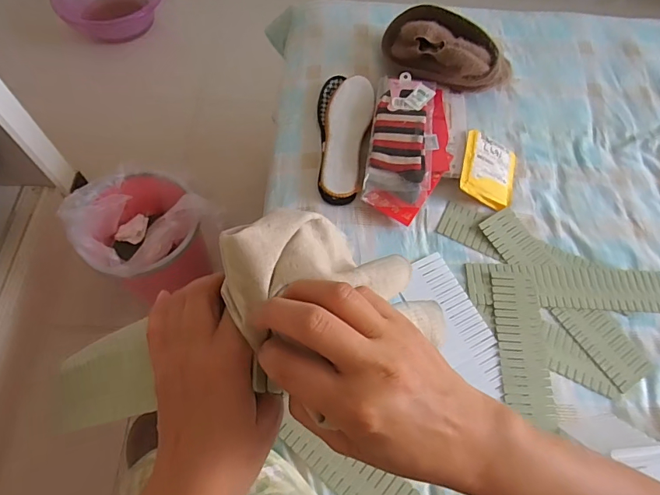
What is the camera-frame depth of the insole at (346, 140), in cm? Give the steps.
Opposite edges: (347, 77), (345, 205)
Real size across the view ≈ 22.3 cm
Apparent size = √((347 - 345)² + (205 - 77)²) = 128 px
Focal length ≈ 430 px
Depth = focal length · real size / apparent size = 430 · 22.3 / 128 = 74.9 cm
